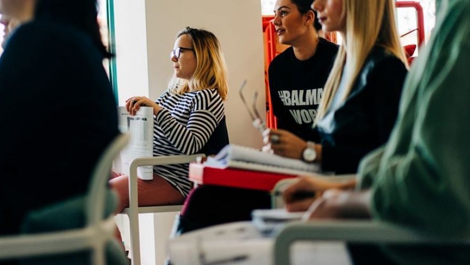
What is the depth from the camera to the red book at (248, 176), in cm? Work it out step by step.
Opposite edges: (189, 165), (294, 177)
Actual span parallel to the image plane ≈ 28.4 cm
Span in pixels = √((294 − 189)² + (177 − 165)²) = 106 px
Focal length ≈ 1120 px
Distance from the camera = focal length × actual span / span in pixels = 1120 × 28.4 / 106 = 300.1 cm
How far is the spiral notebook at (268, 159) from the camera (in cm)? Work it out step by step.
Opposite edges: (208, 158), (320, 168)
Actual span parallel to the image plane ≈ 30.3 cm
Span in pixels = √((320 − 208)² + (168 − 158)²) = 112 px
Distance from the camera = focal length × actual span / span in pixels = 1120 × 30.3 / 112 = 303.0 cm
